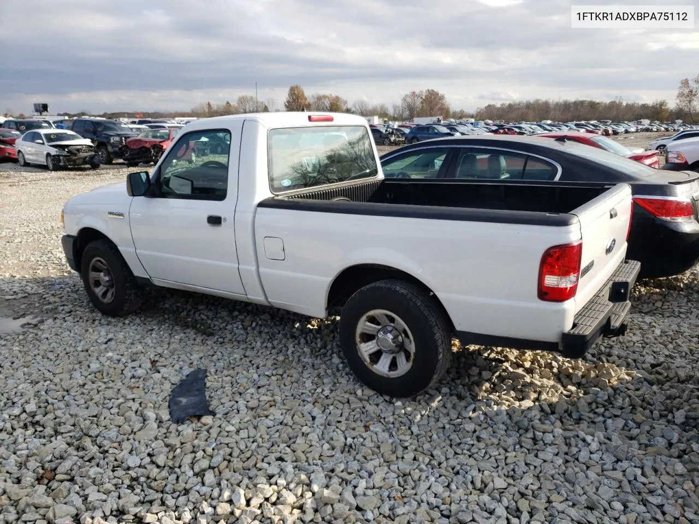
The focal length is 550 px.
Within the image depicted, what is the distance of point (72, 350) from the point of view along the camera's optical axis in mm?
4688

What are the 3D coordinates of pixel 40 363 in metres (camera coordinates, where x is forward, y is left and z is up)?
(4.46, 2.53, -0.83)

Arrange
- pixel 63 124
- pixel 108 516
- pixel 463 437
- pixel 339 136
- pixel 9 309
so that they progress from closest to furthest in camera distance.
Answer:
pixel 108 516, pixel 463 437, pixel 339 136, pixel 9 309, pixel 63 124

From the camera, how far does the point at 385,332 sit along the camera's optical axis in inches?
143

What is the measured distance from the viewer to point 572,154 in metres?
5.72

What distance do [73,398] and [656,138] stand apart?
51.9m

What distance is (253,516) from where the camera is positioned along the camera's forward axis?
2777 millimetres

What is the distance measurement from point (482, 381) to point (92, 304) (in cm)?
406

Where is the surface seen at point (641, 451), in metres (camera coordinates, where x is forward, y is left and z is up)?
(3.16, -1.69, -1.10)

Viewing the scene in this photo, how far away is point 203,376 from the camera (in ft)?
13.7

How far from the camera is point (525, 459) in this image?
316 centimetres

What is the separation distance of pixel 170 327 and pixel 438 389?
267 cm

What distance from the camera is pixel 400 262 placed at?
341 centimetres

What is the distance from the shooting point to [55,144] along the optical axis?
20844 mm

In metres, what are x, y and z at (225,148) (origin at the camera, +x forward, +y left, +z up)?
(4.29, 0.97, 0.89)

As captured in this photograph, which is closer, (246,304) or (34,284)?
(246,304)

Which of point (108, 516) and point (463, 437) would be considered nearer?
point (108, 516)

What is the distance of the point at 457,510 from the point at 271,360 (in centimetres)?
208

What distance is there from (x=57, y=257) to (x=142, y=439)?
5.59 metres

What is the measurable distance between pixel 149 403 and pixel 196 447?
0.70 m

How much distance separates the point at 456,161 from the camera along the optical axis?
6.30 m

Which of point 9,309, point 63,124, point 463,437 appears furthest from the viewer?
point 63,124

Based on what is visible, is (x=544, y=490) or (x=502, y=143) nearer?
(x=544, y=490)
